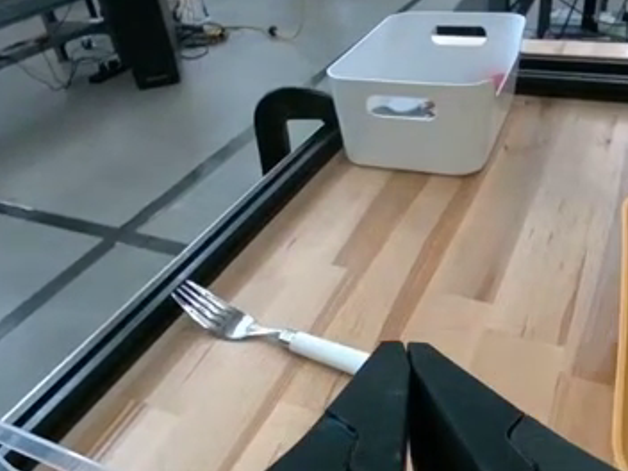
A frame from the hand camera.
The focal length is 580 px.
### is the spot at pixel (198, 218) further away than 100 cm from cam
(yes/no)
Yes.

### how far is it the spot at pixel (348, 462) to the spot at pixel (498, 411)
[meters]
0.024 m.

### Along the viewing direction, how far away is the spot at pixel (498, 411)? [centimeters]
7.3 cm.

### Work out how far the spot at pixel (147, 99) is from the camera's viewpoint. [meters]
3.367 m.

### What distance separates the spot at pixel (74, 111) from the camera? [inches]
131.5 in.

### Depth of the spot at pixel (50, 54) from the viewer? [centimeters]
401.8 cm.

